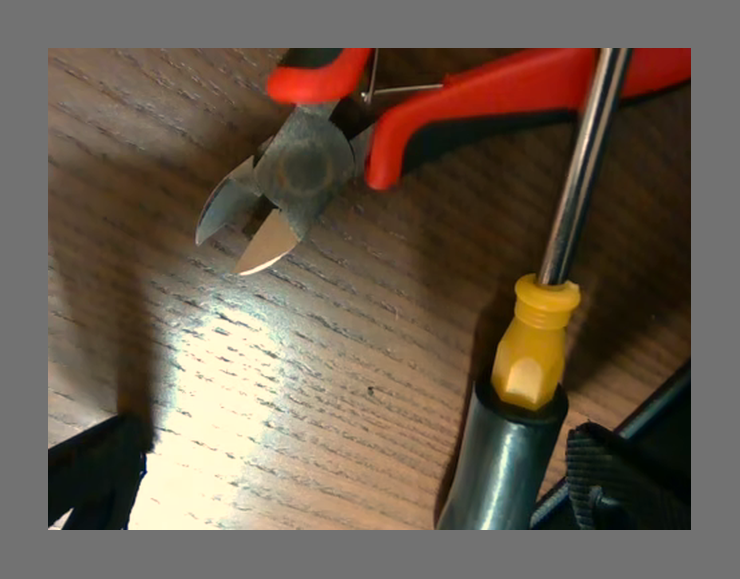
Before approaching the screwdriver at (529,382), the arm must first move 3 cm right and 2 cm up.
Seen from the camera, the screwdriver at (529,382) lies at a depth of 8 cm.
